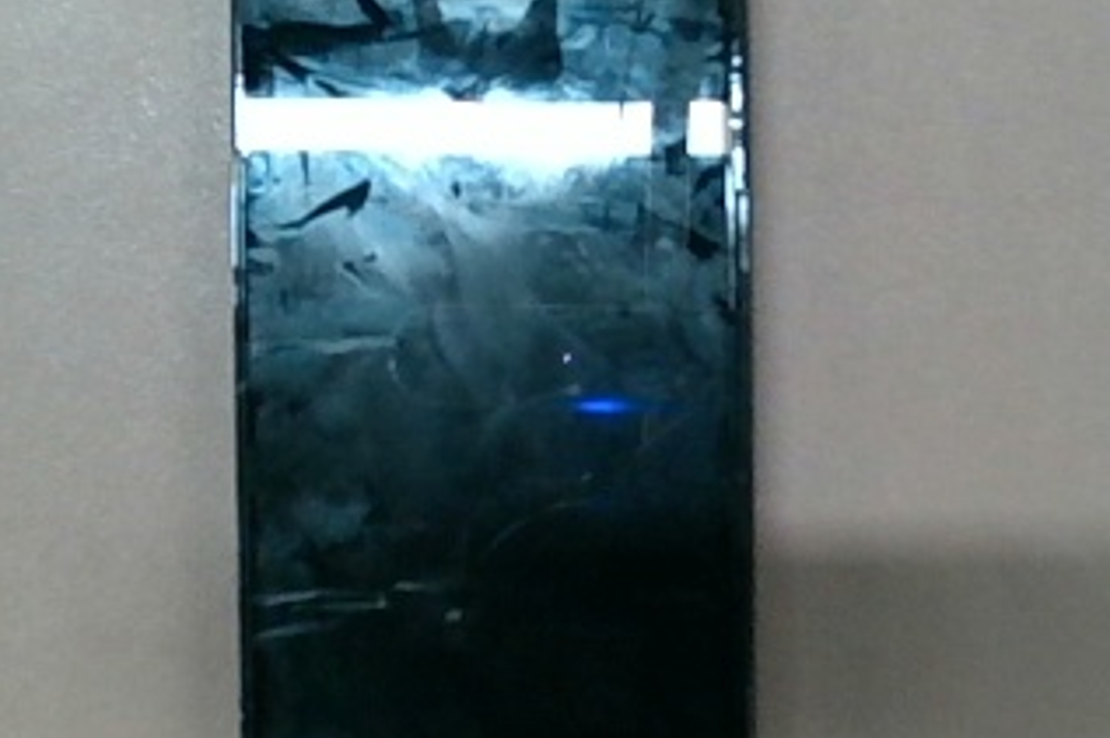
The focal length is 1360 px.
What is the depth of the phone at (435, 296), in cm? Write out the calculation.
True span ≈ 6.9 cm
Edge pixels: (240, 298), (747, 293)
Span in pixels = √((747 − 240)² + (298 − 293)²) = 507 px
Depth = focal length × true span / span in pixels = 1360 × 6.9 / 507 = 18.5 cm
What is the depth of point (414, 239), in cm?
18.4
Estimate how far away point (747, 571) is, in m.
0.183
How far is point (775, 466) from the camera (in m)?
0.197
